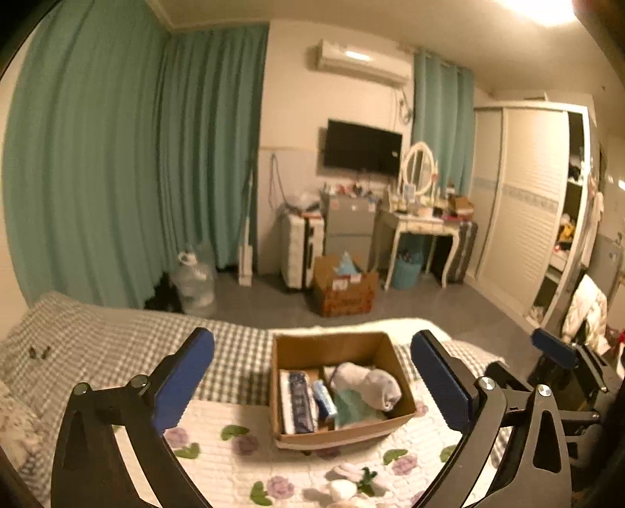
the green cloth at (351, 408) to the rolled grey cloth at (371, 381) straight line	65 millimetres.
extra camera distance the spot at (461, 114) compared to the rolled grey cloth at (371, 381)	1529 millimetres.
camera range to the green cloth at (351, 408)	355 millimetres.
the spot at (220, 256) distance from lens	2182 millimetres.
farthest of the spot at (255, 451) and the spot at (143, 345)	The spot at (143, 345).
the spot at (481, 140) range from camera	1923 millimetres.
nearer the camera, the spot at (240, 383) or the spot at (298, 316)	The spot at (240, 383).
